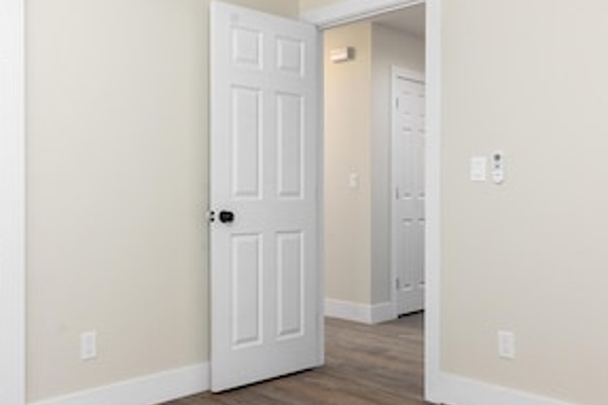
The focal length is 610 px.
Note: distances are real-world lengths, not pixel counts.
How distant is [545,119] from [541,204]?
0.41 meters

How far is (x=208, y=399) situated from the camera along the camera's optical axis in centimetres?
334

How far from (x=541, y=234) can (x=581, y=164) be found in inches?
14.9

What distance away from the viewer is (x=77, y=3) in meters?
2.87

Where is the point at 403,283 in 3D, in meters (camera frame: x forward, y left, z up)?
(5.74, -0.88, -0.73)

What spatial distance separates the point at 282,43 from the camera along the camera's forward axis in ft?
12.3

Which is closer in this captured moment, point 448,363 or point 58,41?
point 58,41

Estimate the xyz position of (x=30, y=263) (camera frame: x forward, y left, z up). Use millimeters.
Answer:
(2724, 1272, -282)

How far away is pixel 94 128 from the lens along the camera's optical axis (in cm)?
296

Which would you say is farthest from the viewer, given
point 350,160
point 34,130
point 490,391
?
point 350,160

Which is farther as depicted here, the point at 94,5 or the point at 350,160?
the point at 350,160

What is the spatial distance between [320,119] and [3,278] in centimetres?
218

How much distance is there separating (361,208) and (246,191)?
201cm

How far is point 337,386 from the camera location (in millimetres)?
3634

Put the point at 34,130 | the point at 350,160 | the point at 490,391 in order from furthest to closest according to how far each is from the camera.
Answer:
the point at 350,160 > the point at 490,391 > the point at 34,130

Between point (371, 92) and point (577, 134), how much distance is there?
257 cm

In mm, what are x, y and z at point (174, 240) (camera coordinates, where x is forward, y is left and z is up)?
(3360, 734, -209)

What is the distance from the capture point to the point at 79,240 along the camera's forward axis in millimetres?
2920

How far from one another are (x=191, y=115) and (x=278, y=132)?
0.57 meters

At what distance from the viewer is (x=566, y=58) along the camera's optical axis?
9.85 feet

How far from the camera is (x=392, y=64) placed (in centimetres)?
561

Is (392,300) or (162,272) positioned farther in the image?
(392,300)

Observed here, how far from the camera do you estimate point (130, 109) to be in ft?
10.2
